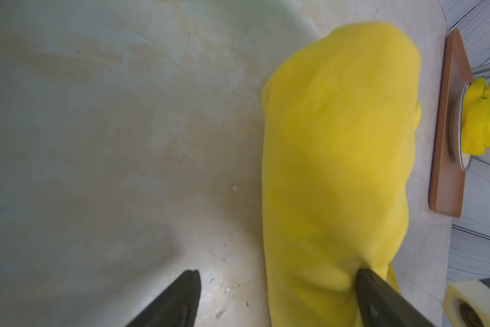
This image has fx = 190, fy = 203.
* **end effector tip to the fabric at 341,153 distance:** 2.5 in
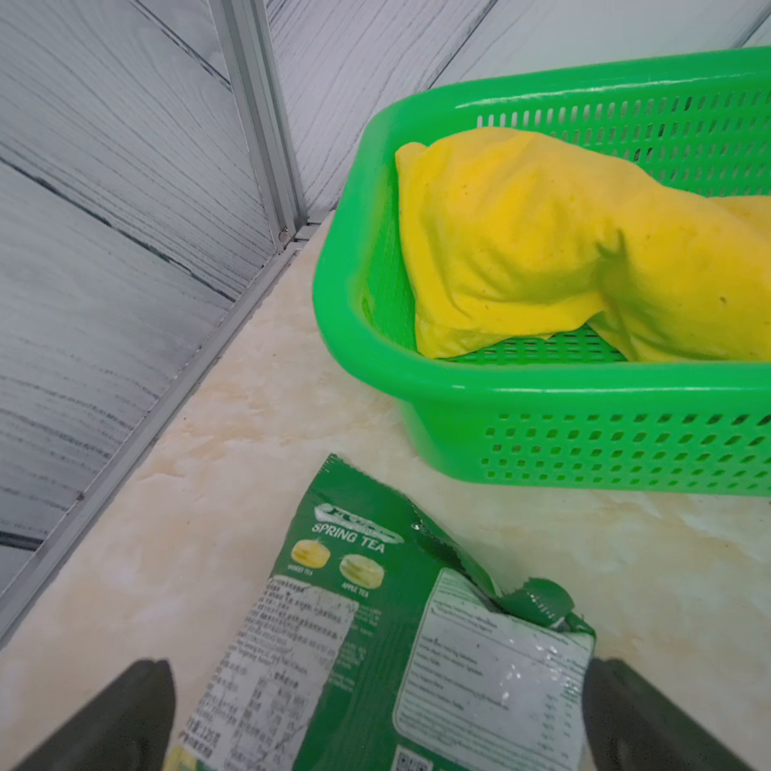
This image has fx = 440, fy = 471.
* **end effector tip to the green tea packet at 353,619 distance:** 2.4 in
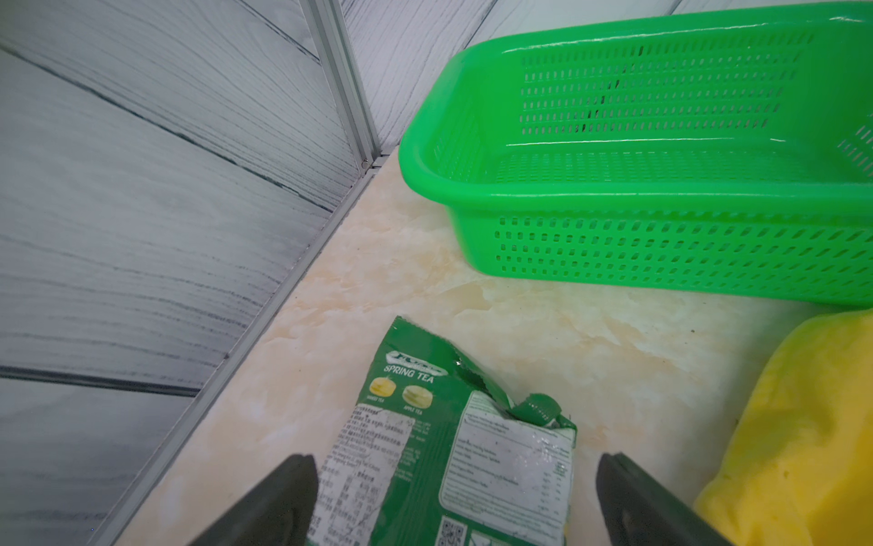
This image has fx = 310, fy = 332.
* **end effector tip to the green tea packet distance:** 2.5 in
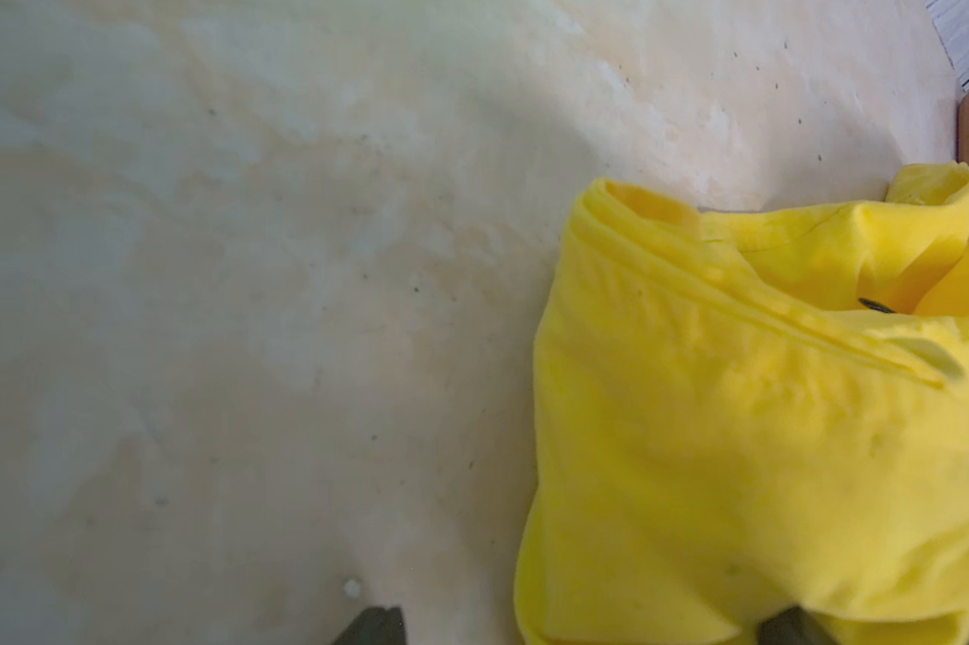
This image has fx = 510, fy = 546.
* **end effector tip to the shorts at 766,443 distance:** 1.9 in
